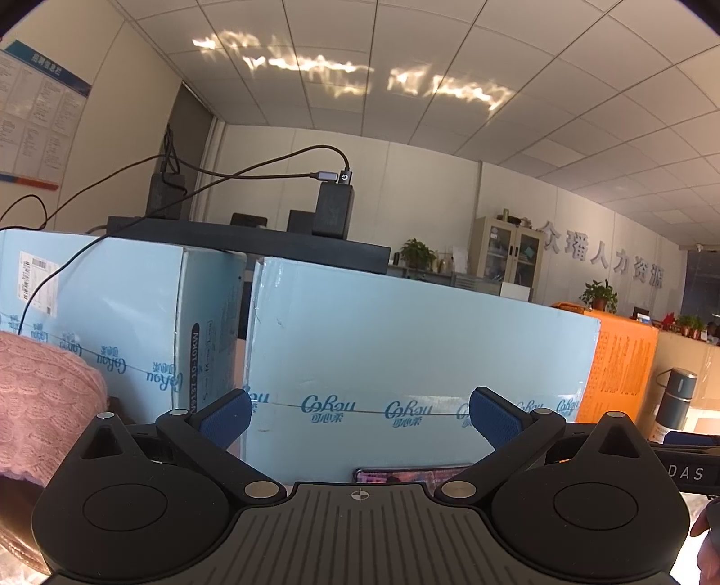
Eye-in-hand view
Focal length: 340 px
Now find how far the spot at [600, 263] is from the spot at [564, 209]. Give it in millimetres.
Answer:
roughly 976 millimetres
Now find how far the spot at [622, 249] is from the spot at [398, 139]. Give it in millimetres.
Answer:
roughly 3707 millimetres
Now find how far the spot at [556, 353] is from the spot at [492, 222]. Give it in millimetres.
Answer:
roughly 3655 millimetres
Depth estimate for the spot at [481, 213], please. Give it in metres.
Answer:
It's 3.887 metres away.
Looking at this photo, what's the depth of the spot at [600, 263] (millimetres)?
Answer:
Maybe 3960 millimetres.
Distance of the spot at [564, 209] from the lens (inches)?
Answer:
That's 152.8 inches.
